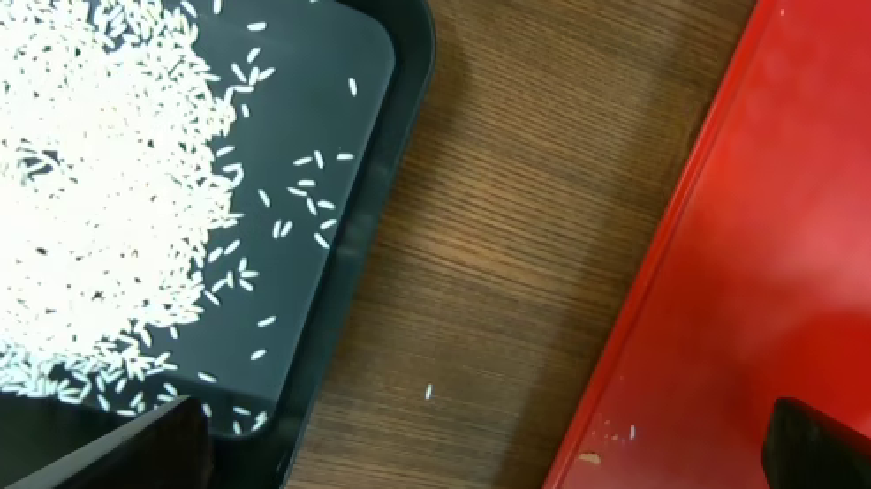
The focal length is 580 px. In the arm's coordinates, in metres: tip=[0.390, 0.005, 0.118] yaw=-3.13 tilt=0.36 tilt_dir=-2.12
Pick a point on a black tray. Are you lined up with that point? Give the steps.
Black tray: at (334, 66)
Spot straight below the gripper: (426, 262)
Gap right in the image ~ -0.031 m
Gap up in the image ~ 0.071 m
Image right, in the arm's axes = (cos(yaw), sin(yaw)) = (cos(-3.13), sin(-3.13)) = (-1.000, -0.012)
Image up, in the arm's axes = (-sin(yaw), cos(yaw)) = (0.012, -1.000)
Move = gap right * image right + gap up * image up = -0.031 * (-1.000, -0.012) + 0.071 * (0.012, -1.000) = (0.032, -0.071) m
New position = tip + move = (0.390, 0.005) + (0.032, -0.071) = (0.422, -0.066) m
Length of the move = sqrt(0.032**2 + (-0.071)**2) = 0.078 m
Lined up (within 0.02 m)? 0.078 >= 0.02, so no
